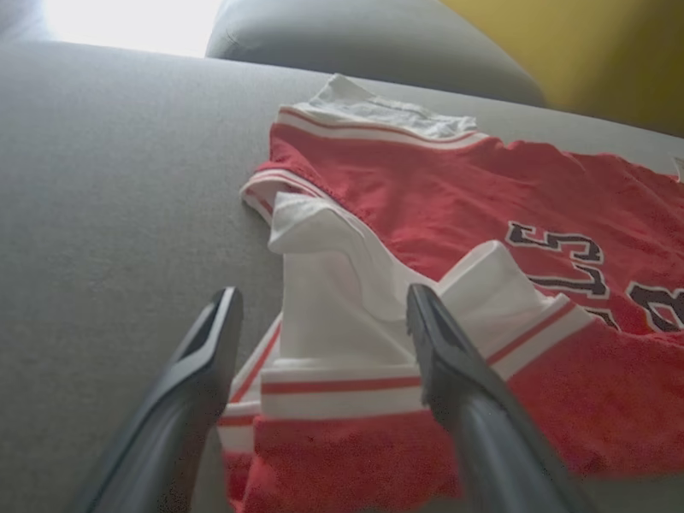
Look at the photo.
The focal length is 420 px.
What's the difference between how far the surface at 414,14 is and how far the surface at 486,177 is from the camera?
Approx. 53.3 cm.
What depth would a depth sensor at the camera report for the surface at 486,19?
Approx. 98.9 cm.
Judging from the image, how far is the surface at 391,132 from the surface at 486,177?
Approx. 7.3 cm.
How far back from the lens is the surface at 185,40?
Approx. 151.1 cm.
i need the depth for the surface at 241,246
Approx. 21.3 cm.
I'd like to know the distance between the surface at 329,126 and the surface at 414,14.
Approx. 68.1 cm.
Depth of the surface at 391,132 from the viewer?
Approx. 29.5 cm.
